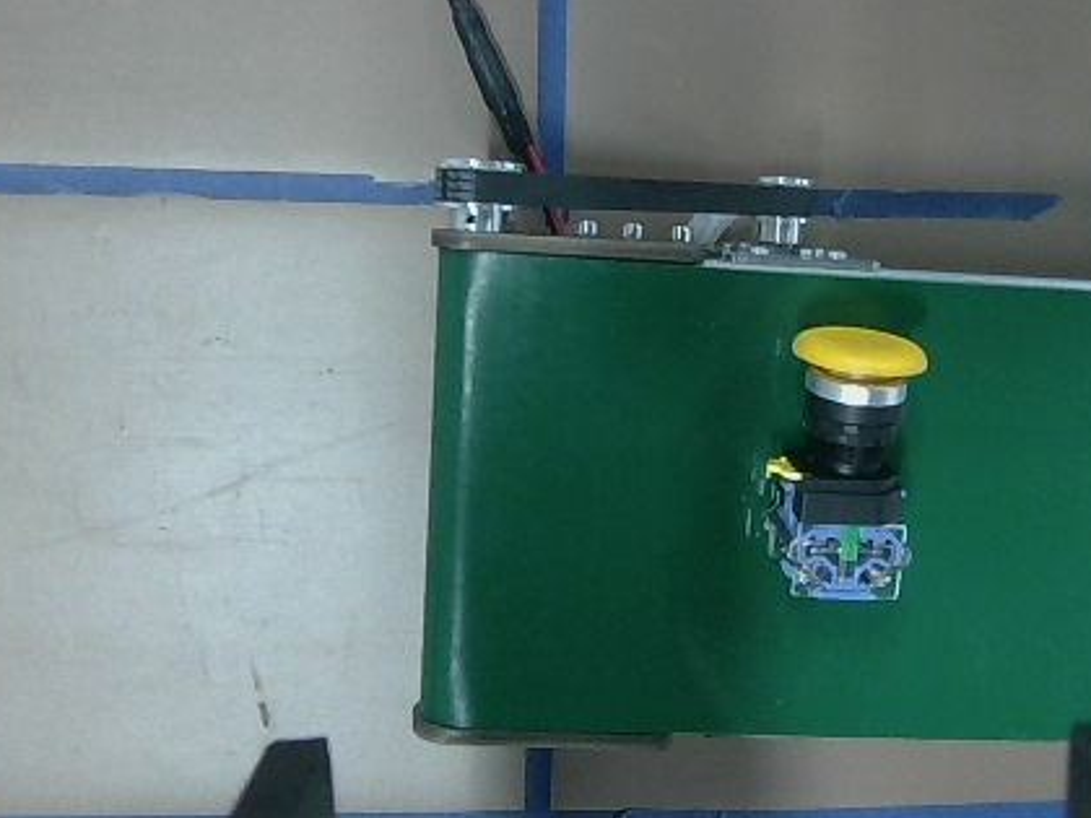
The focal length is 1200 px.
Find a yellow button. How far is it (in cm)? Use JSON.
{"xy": [853, 354], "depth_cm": 36.0}
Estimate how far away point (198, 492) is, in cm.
43.3
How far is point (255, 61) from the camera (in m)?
0.415
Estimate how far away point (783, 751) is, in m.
0.463
